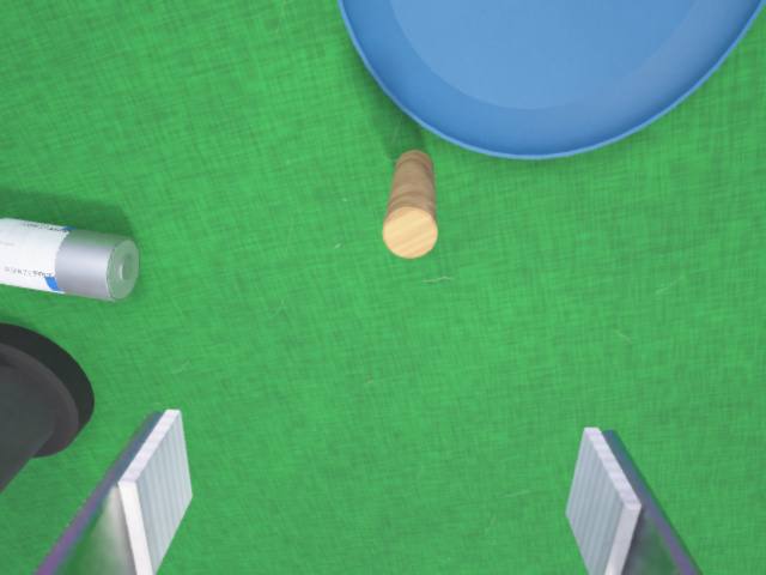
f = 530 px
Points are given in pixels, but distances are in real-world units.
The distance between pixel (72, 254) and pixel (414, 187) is 17 cm.
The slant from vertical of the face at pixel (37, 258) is 63 degrees.
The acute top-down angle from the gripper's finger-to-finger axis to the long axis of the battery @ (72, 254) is 6 degrees.
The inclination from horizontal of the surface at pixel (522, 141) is 40 degrees.
